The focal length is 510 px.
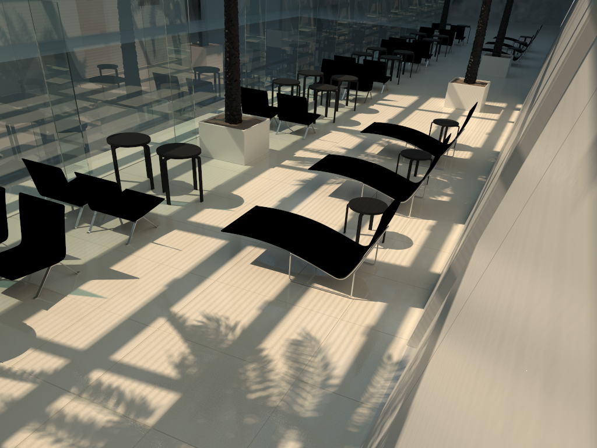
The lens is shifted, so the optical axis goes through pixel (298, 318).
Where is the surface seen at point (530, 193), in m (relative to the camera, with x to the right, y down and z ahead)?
(0.62, -0.33, 1.36)

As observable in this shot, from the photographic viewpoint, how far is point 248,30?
11.4 meters

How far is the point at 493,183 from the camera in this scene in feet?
15.2

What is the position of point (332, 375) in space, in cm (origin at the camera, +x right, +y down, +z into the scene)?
(33, 55, 497)

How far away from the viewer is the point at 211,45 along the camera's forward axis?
10450 mm

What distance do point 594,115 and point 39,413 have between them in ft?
14.9

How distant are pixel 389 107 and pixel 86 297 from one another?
11083 mm

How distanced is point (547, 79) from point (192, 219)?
16.2 feet

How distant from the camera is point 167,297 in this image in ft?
19.4

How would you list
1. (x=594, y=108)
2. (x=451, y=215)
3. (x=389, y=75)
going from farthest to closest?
(x=389, y=75) > (x=451, y=215) > (x=594, y=108)

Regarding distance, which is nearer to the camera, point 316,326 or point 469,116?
point 316,326

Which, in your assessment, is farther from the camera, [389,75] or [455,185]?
[389,75]

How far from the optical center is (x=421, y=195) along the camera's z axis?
8.91m

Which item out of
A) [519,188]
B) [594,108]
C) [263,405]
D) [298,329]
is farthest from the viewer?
[298,329]

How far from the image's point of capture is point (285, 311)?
5799 mm

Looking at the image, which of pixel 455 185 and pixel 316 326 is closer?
pixel 316 326

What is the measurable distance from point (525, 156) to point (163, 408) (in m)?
3.66

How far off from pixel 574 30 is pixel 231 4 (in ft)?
20.1

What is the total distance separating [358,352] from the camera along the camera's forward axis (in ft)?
17.3

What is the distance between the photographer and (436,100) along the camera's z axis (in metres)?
15.0

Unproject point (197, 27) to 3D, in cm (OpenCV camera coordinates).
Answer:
(-197, -566, 988)

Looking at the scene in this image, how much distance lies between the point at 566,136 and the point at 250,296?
4933 mm

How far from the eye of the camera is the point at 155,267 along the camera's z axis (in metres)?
6.44
